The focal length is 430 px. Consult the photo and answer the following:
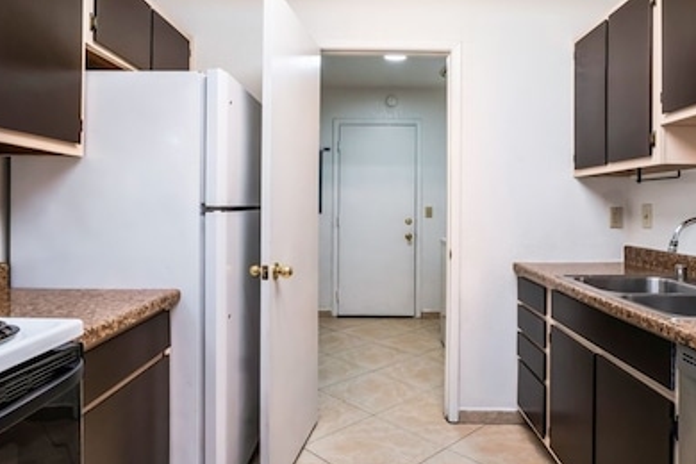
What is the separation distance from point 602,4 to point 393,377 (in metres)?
2.64

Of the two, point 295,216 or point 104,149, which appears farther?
point 295,216

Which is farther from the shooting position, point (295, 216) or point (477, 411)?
point (477, 411)

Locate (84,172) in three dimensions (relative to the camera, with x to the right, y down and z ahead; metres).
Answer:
(-0.91, -0.21, 1.56)

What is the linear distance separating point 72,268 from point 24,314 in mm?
351

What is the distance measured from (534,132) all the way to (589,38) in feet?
1.78

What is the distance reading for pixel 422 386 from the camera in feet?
9.41

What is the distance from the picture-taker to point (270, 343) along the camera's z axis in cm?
171

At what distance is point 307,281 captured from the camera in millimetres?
2099

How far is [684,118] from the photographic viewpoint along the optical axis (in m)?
1.46

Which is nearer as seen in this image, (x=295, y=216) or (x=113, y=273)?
(x=113, y=273)

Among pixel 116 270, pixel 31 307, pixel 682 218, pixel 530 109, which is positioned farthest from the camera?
pixel 530 109

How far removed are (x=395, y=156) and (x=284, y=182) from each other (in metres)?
2.89

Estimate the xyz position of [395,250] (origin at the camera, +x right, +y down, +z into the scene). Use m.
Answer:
(0.52, 0.18, 4.56)

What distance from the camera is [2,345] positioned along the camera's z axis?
34.6 inches

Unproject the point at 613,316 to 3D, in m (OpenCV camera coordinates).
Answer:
(0.88, 0.28, 1.39)

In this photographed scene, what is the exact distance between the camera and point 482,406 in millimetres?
2425

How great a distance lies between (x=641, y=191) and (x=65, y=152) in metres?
2.60

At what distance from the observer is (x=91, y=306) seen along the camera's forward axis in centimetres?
136

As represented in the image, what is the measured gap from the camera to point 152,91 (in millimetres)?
1530

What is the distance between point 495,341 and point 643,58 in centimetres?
158

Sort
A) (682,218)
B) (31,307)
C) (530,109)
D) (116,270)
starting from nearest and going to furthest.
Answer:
(31,307)
(116,270)
(682,218)
(530,109)

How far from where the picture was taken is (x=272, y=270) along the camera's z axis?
1.69m
